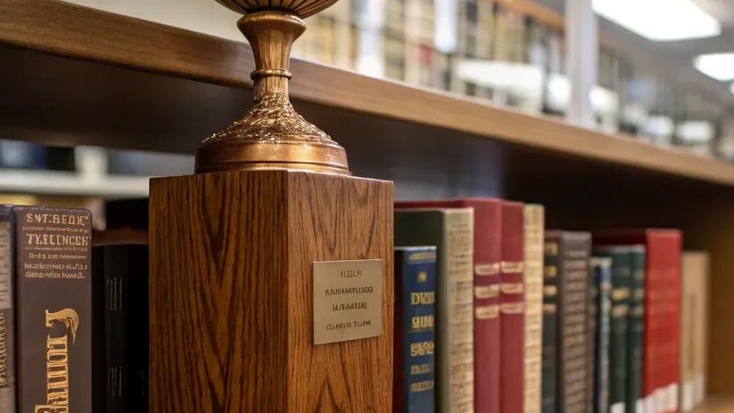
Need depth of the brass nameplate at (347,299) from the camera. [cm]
63.8 cm
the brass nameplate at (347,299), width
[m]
0.044 m
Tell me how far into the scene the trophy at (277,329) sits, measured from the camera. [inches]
23.9 in
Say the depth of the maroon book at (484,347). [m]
0.876 m
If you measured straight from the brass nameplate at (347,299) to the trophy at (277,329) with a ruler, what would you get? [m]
0.047 m
